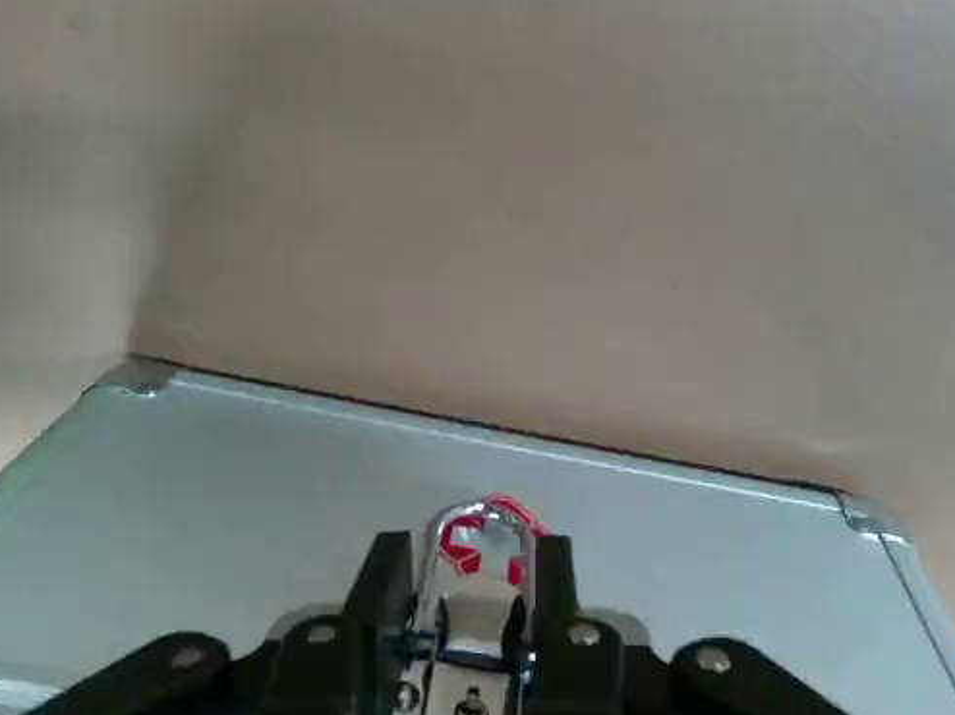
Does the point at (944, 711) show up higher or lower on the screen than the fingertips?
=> lower
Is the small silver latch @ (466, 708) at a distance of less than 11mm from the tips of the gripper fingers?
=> no
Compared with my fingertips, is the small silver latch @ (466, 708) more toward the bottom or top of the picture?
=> bottom
